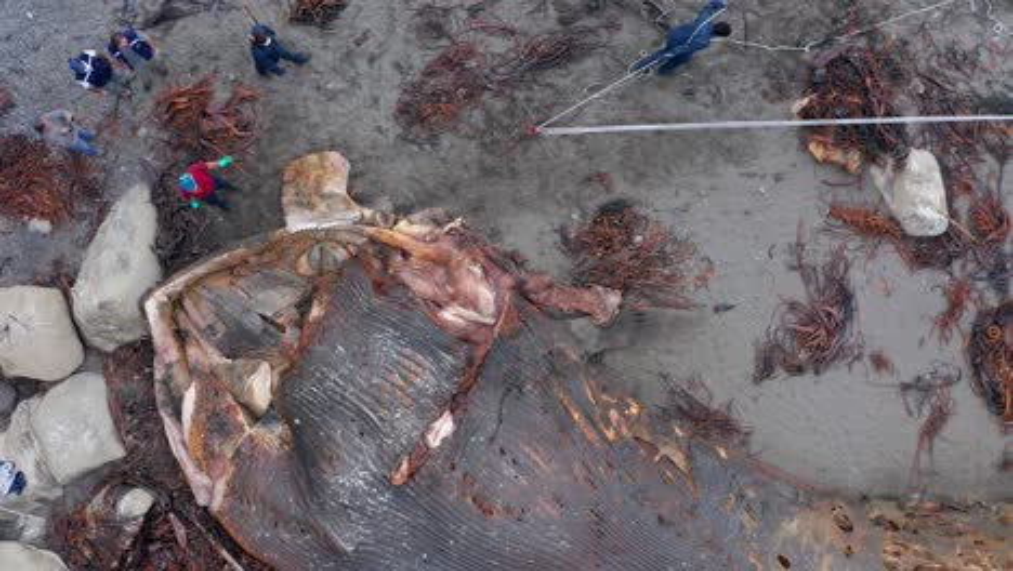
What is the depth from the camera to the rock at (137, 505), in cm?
804.7
